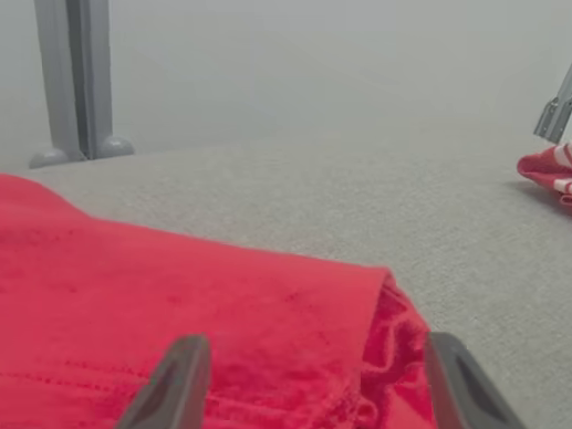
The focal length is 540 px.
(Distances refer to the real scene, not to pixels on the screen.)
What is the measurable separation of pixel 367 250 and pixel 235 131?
50.0 centimetres

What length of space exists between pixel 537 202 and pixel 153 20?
1.463 feet

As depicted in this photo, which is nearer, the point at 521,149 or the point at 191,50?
the point at 521,149

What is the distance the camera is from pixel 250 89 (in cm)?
74.4

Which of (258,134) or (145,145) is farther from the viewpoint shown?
(258,134)

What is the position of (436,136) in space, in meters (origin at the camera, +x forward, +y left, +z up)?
(0.485, -0.132, 0.067)

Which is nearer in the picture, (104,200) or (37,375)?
(37,375)

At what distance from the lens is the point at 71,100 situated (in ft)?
2.039

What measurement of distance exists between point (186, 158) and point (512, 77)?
2.820 ft

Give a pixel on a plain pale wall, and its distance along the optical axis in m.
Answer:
(338, 1), 0.744 m

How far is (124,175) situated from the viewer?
13.36 inches

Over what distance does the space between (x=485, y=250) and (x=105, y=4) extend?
468mm

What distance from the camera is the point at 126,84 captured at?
65.0 centimetres

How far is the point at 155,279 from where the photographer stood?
0.148 meters

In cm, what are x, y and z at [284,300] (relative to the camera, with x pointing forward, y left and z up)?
(14.8, 0.0, -2.3)

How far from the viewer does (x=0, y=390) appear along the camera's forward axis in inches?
4.77

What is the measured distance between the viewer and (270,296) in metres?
0.148

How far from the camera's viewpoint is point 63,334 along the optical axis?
13.4 cm
